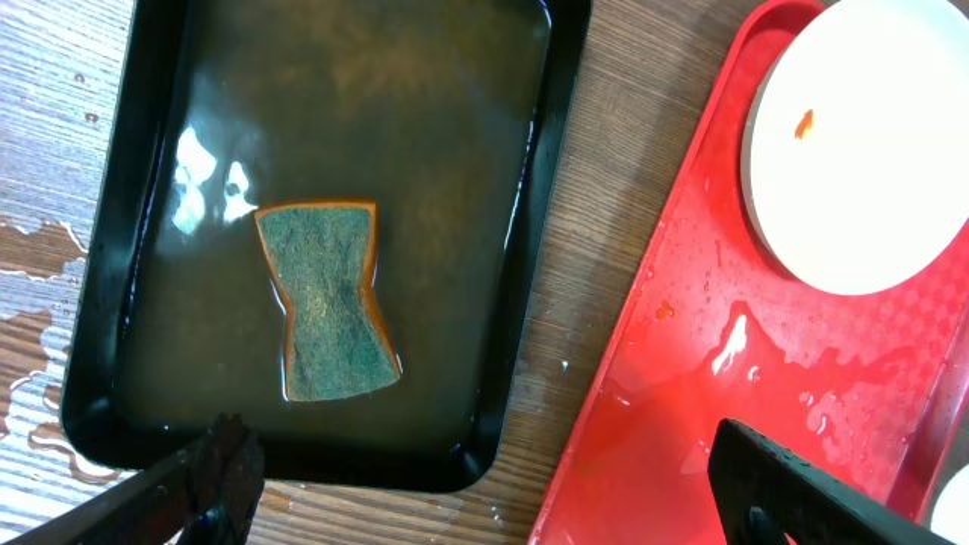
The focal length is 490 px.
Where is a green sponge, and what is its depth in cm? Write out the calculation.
Position in the image: (318, 235)
Endpoints: (314, 203), (343, 396)
Size in pixels = sqrt((343 - 314)**2 + (396 - 203)**2) = 195 px
Physical size ~ 9.1 cm
Distance from the camera = focal length * physical size / size in pixels = 490 * 9.1 / 195 = 22.9 cm
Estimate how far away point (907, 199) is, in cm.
33.3
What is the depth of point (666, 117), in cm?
29.5
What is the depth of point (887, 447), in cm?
36.3
